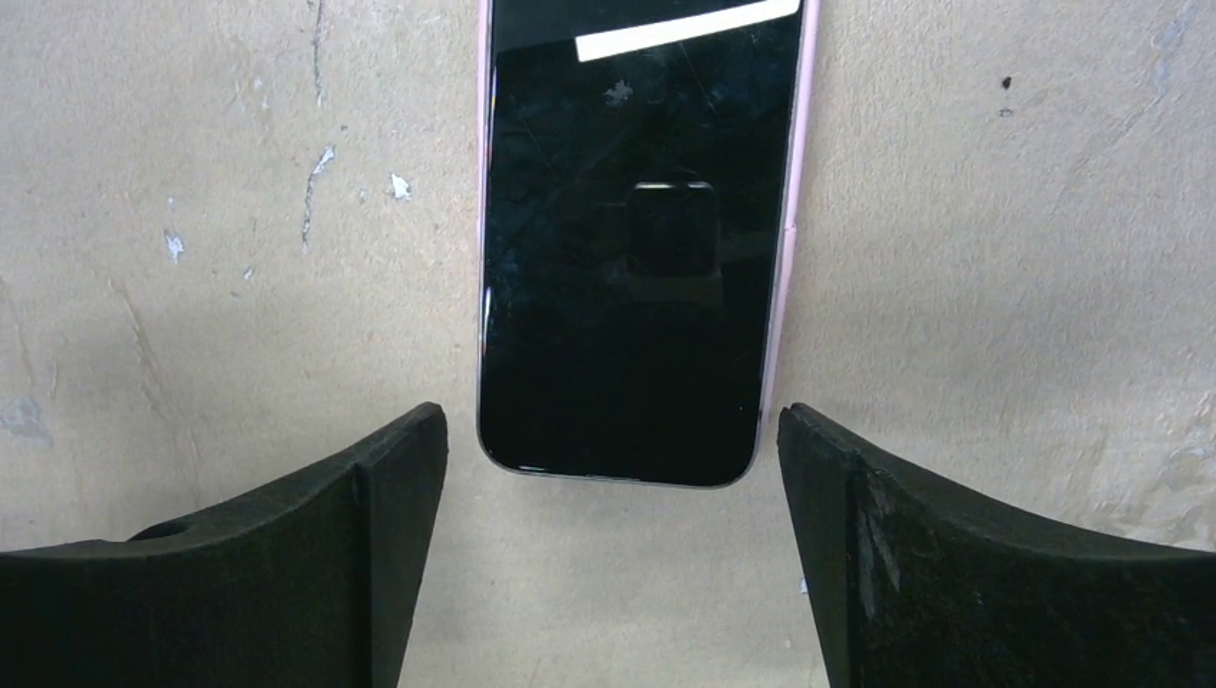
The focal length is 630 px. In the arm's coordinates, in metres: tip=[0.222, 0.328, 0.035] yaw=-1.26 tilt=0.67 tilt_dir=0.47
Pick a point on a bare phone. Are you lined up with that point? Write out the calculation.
Bare phone: pixel (647, 92)
Where the gripper would land, going straight down: (617, 405)
Error right in the picture ~ 0.007 m
Error up in the picture ~ 0.074 m
Picture right, in the arm's axes = (cos(yaw), sin(yaw)) = (cos(-1.26), sin(-1.26)) = (0.306, -0.952)
Picture up, in the arm's axes = (-sin(yaw), cos(yaw)) = (0.952, 0.306)
Move = error right * picture right + error up * picture up = 0.007 * (0.306, -0.952) + 0.074 * (0.952, 0.306) = (0.073, 0.016) m
New position = tip + move = (0.222, 0.328) + (0.073, 0.016) = (0.295, 0.344) m
Distance to move = sqrt(0.073**2 + 0.016**2) = 0.075 m
Lined up (within 0.02 m)? 0.075 >= 0.02, so no
